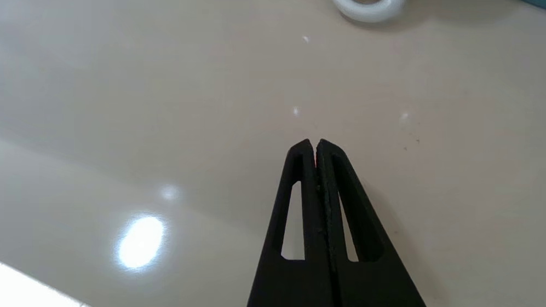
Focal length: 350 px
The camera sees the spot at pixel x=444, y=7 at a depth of 0.185 m.
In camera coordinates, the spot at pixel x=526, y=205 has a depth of 0.131 m.
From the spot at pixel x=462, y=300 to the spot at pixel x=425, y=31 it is 0.128 m.
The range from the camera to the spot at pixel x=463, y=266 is 0.124 m.
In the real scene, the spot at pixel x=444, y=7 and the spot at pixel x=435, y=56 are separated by 0.034 m, point to point.
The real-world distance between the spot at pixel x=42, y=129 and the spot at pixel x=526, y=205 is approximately 0.224 m.
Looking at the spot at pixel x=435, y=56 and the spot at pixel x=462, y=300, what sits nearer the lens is the spot at pixel x=462, y=300.
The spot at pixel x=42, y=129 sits 0.188 m from the camera.
